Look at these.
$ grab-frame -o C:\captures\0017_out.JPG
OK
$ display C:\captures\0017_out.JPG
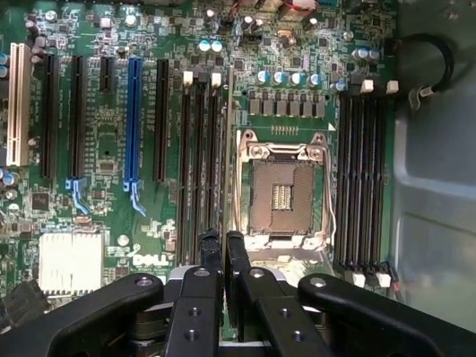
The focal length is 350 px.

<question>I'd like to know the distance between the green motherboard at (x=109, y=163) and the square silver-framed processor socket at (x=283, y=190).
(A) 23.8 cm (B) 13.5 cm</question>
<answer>(B)</answer>
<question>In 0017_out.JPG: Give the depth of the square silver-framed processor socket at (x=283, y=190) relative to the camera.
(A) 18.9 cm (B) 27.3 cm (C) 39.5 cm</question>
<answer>(B)</answer>
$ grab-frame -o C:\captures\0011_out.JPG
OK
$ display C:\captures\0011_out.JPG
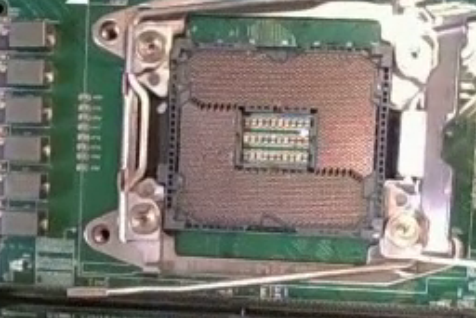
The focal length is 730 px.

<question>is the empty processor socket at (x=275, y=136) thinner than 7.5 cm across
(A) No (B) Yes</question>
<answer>(B)</answer>
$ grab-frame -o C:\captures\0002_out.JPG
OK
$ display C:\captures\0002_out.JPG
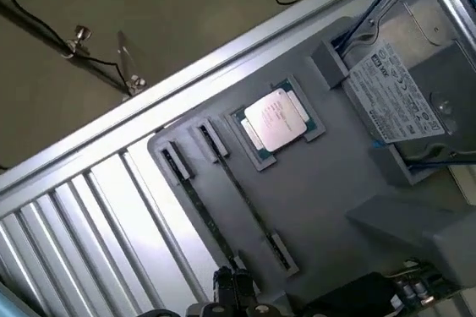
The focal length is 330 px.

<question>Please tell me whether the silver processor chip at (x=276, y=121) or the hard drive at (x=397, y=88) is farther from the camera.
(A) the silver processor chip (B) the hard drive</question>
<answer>(A)</answer>
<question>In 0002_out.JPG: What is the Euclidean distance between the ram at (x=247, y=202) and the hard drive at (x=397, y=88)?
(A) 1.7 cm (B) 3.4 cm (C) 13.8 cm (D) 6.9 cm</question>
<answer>(C)</answer>
